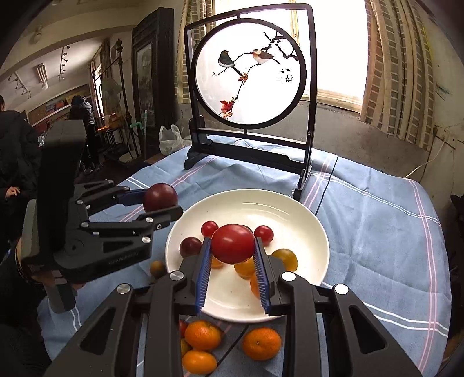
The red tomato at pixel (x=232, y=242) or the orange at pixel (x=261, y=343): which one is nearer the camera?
The red tomato
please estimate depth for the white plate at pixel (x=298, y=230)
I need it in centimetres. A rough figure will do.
30 centimetres
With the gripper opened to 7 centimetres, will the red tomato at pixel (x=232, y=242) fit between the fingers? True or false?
True
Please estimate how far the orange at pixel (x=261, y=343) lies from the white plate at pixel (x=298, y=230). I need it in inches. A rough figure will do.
8 inches
